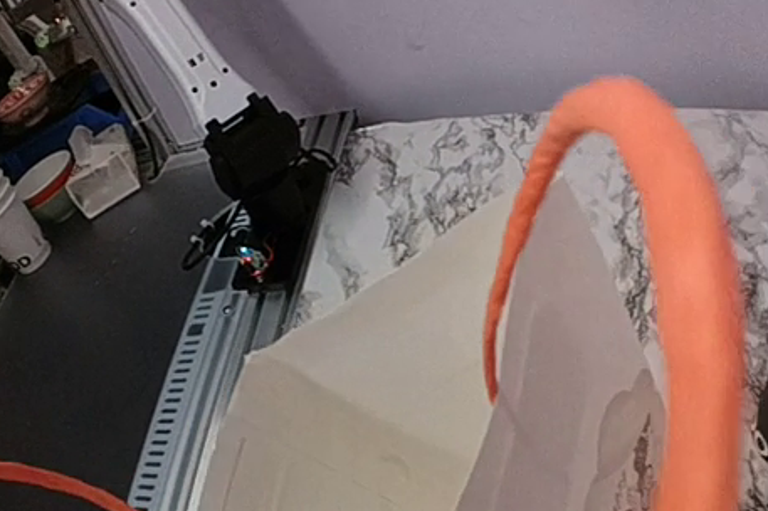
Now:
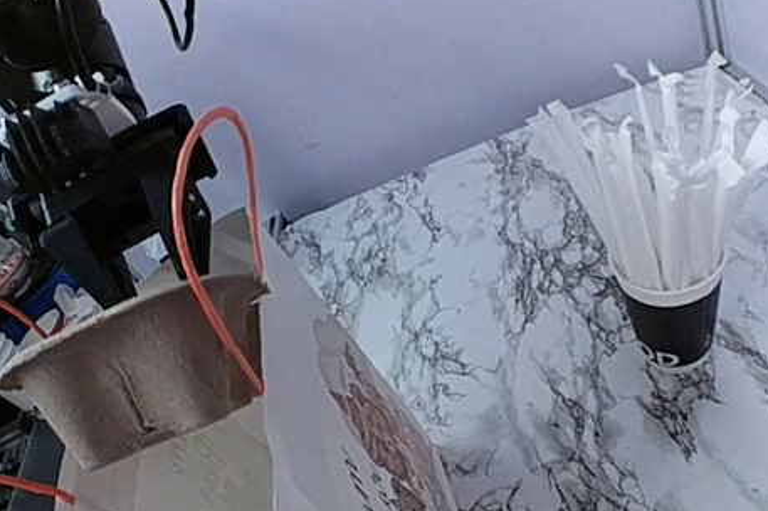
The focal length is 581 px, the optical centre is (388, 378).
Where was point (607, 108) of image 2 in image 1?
[754, 124]
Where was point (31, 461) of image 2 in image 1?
[0, 323]
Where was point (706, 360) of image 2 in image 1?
out of view
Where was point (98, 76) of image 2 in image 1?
out of view
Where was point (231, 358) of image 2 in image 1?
moved
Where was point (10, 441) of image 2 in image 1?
out of view
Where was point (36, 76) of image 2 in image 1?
out of view
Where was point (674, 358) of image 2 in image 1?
out of view
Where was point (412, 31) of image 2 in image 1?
out of view
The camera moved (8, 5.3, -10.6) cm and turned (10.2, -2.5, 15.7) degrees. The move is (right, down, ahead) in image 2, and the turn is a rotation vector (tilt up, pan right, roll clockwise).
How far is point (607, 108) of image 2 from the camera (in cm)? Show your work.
Match in image 1: (754, 124)
Lens distortion: too large to triangulate
Depth: about 70.1 cm
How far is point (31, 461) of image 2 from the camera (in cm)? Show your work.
Match in image 1: (0, 323)
Lens distortion: too large to triangulate
Depth: about 80.0 cm
